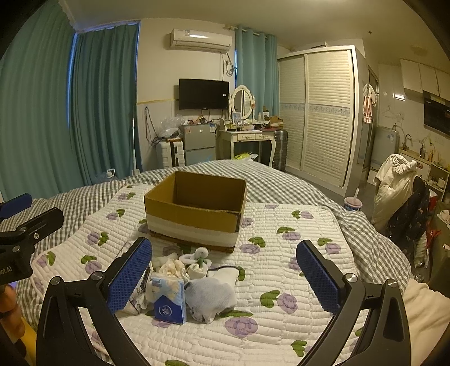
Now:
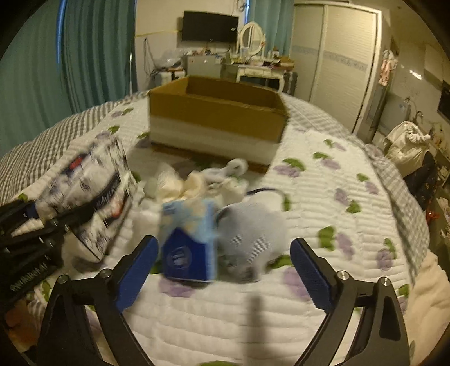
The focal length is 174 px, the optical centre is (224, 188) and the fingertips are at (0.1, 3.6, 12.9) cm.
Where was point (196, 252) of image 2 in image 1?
[175, 309]
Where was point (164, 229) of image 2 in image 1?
[155, 293]
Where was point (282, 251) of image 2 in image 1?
[228, 308]
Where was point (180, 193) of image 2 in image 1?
[166, 270]
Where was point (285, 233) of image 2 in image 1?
[229, 297]
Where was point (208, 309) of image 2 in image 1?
[176, 334]
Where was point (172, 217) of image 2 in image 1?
[160, 288]
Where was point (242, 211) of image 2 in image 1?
[198, 284]
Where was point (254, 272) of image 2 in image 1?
[206, 318]
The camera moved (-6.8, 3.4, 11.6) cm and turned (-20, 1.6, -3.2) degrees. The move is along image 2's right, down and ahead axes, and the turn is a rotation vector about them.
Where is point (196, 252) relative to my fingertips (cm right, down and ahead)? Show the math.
Same point in image 1: (175, 309)
Lens distortion: too large to triangulate
Depth by eye ≈ 13.1 cm
Right of the camera ≈ -2.2 cm
Down from the camera ≈ 5.1 cm
From the fingertips = (right, down, depth) − fingertips = (-2.2, 5.1, 13.1) − (0.1, 3.6, 12.9) = (-2.3, 1.5, 0.2) cm
Between the fingers? maybe
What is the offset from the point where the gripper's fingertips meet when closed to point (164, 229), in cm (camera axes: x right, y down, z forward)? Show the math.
Same point in image 1: (155, 293)
Lens distortion: too large to triangulate
Depth by eye ≈ 14.5 cm
Right of the camera ≈ -5.3 cm
Down from the camera ≈ 3.6 cm
From the fingertips = (right, down, depth) − fingertips = (-5.3, 3.6, 14.5) − (0.1, 3.6, 12.9) = (-5.4, 0.0, 1.6) cm
Between the fingers? no
